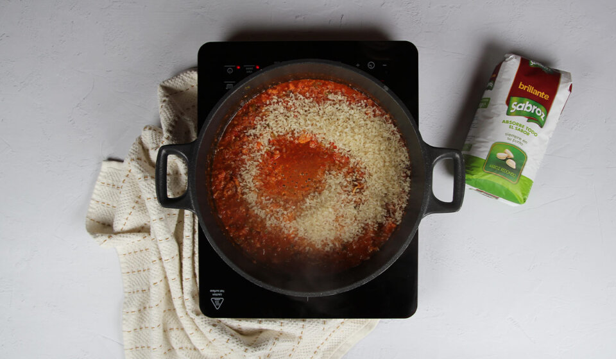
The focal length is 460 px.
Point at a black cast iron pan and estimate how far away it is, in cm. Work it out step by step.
Pixel: (307, 280)
Edge pixels: (156, 175), (464, 183)
Span in pixels = √((464 - 156)² + (183 - 175)²) = 308 px
Real span ≈ 38.0 cm
Distance = focal length · real span / span in pixels = 460 · 38.0 / 308 = 56.8 cm
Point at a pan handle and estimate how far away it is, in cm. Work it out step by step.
Pixel: (457, 180)
Edge pixels: (444, 212), (445, 148)
Span in pixels = √((445 - 444)² + (212 - 148)²) = 64 px
Real span ≈ 7.3 cm
Distance = focal length · real span / span in pixels = 460 · 7.3 / 64 = 52.5 cm
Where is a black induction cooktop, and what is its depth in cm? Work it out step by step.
Pixel: (255, 297)
Edge pixels: (305, 316), (307, 41)
Span in pixels = √((307 - 305)² + (316 - 41)²) = 275 px
Real span ≈ 36.0 cm
Distance = focal length · real span / span in pixels = 460 · 36.0 / 275 = 60.2 cm
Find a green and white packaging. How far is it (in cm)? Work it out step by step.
Pixel: (513, 128)
Edge pixels: (487, 196), (538, 63)
Span in pixels = √((538 - 487)² + (196 - 63)²) = 142 px
Real span ≈ 18.5 cm
Distance = focal length · real span / span in pixels = 460 · 18.5 / 142 = 59.9 cm
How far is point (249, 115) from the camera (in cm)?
60.4
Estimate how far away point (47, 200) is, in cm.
66.9
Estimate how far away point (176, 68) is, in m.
0.65
